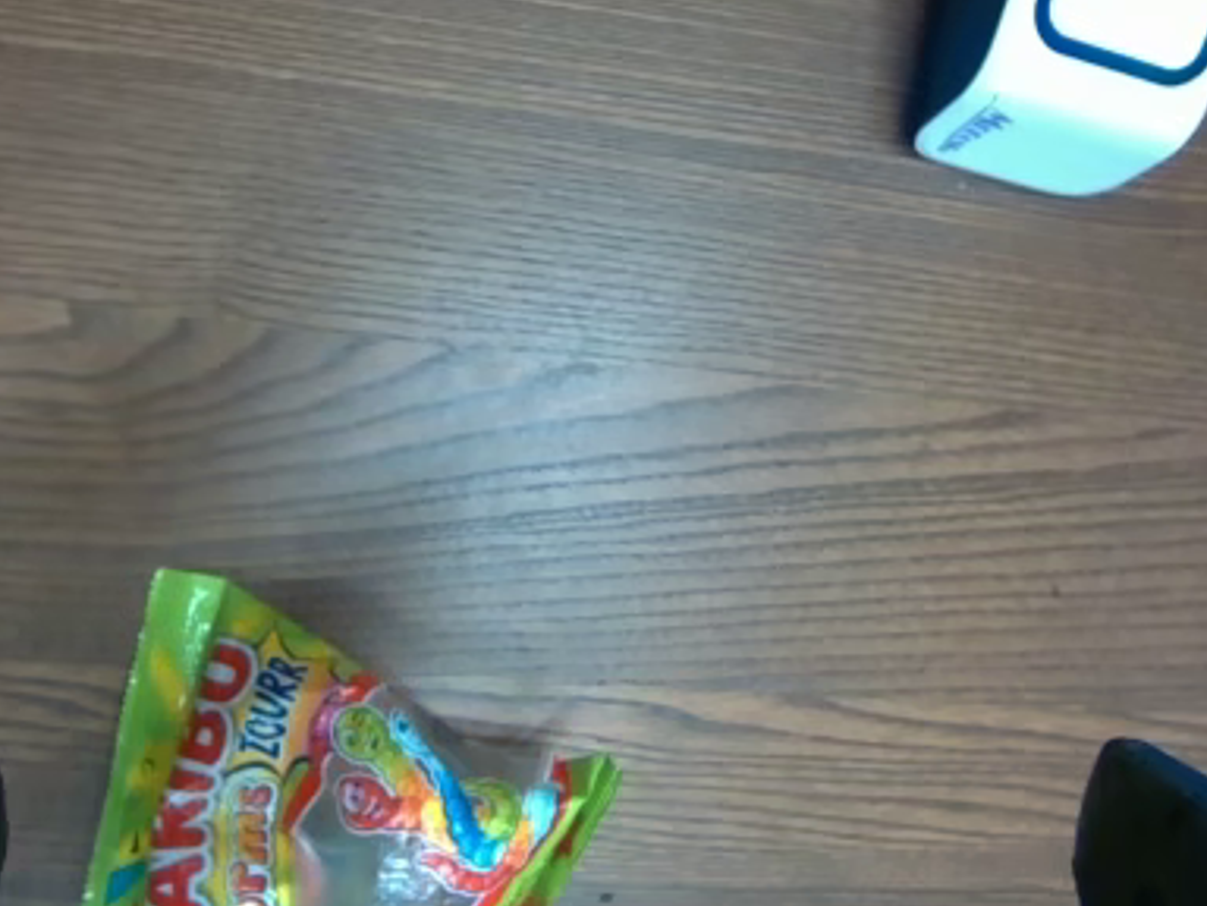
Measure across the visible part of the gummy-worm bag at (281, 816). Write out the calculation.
Real span ~ 15.7 cm
Endpoints: (110, 780), (568, 877)
Apparent span = sqrt((568 - 110)**2 + (877 - 780)**2) = 468 px
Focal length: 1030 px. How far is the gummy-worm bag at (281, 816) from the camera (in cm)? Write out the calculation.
Distance from the camera = focal length * real span / apparent span = 1030 * 15.7 / 468 = 34.6 cm
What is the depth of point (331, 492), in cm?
36.4
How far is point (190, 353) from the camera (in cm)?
35.6
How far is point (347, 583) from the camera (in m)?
0.36
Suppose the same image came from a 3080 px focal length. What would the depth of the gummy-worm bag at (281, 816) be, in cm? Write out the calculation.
Distance from the camera = focal length * real span / apparent span = 3080 * 15.7 / 468 = 103.3 cm
